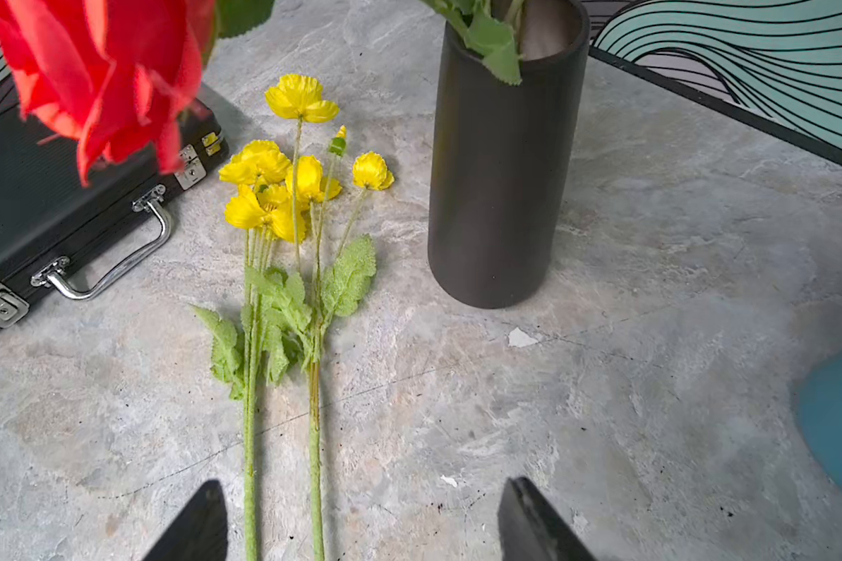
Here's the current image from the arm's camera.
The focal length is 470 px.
Ignoring sideways offset, the fuzzy green stem located at [519, 3] is ahead of the fingertips along the gripper's axis by 22 centimeters.
Ignoring sideways offset, the black vase is ahead of the fingertips along the gripper's axis by 19 centimeters.
Ignoring sideways offset, the shiny metal handle is ahead of the fingertips along the gripper's axis by 30 centimeters.
You point straight at the black vase after moving 8 centimeters right and 2 centimeters up.
To bring the tool in line with the fuzzy green stem located at [519, 3], nudge it right.
